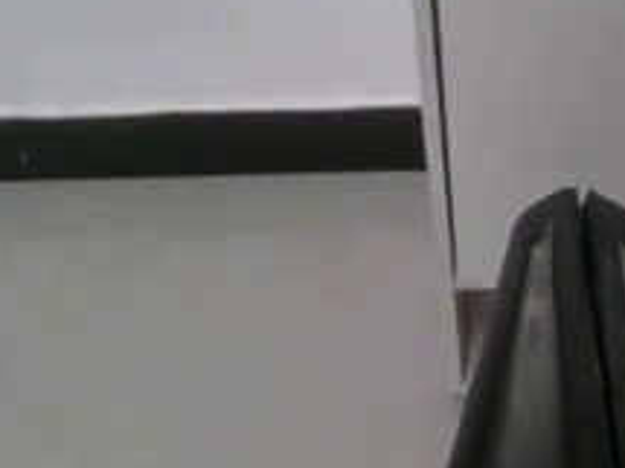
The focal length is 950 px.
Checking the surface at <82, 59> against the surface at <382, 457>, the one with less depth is the surface at <382, 457>.
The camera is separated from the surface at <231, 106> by 73.6 cm.
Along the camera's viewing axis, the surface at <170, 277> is 72.3 cm out.
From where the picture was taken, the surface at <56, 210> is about 78.0 cm away.
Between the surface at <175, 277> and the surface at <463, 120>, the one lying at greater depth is the surface at <175, 277>.
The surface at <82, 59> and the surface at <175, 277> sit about 16.7 cm from each other.
